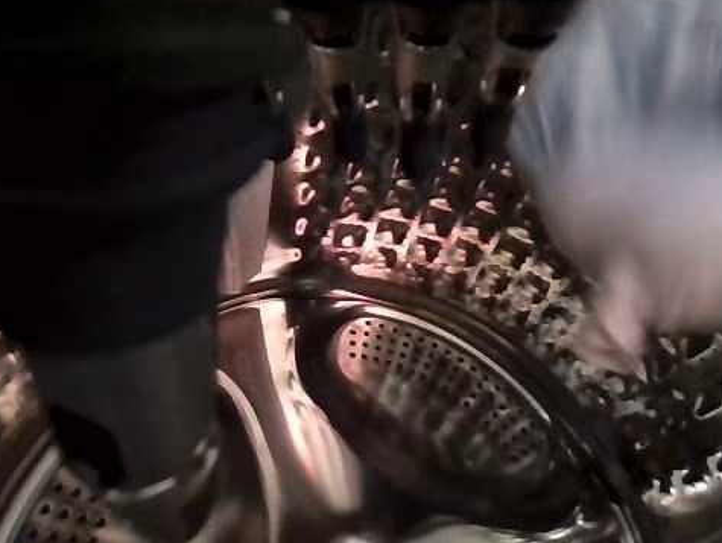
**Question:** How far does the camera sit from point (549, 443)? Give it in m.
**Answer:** Point (549, 443) is at a depth of 0.466 m.

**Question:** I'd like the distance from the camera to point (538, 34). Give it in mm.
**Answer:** Seen from the camera, point (538, 34) lies at a depth of 99 mm.

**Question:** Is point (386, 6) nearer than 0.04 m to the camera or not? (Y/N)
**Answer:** N

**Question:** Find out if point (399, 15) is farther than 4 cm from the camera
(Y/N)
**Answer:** Y

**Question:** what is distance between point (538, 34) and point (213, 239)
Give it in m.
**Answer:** The actual distance between point (538, 34) and point (213, 239) is close to 0.080 m.

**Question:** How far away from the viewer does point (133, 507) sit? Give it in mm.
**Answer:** In camera coordinates, point (133, 507) has a depth of 80 mm.

